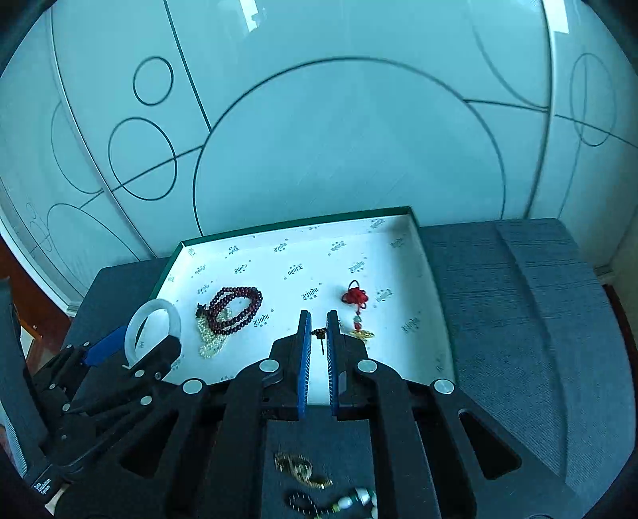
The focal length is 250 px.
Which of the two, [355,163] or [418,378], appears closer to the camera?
[418,378]

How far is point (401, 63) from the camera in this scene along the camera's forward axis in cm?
18.7

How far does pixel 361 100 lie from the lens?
227mm

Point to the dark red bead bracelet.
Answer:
(237, 309)

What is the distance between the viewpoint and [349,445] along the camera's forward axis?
0.492 feet

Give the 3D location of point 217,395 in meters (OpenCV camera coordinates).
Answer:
(-0.031, 0.041, 0.062)

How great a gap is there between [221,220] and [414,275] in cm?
29.1

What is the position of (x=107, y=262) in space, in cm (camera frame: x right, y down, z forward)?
(-57.0, 0.8, 47.8)

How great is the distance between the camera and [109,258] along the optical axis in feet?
1.518

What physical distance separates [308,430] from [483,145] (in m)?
0.369

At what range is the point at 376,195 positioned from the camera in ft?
1.027

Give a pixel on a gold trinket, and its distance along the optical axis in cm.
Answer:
[301,469], 13.6 cm

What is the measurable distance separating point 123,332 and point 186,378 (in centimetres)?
8.6

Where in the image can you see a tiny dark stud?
(319, 333)

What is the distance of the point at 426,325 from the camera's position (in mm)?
205

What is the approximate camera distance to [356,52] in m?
0.185

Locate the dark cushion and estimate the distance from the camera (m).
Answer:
[518, 303], 0.191 m

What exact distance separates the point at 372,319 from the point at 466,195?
229 millimetres

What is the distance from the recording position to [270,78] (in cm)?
21.2

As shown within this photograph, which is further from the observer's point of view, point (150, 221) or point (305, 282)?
point (150, 221)

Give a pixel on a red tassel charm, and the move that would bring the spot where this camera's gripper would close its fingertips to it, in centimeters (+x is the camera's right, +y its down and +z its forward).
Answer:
(356, 305), offset (3.6, 0.9, 11.0)

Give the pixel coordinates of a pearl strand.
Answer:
(211, 341)

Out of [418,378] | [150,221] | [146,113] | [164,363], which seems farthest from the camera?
[150,221]
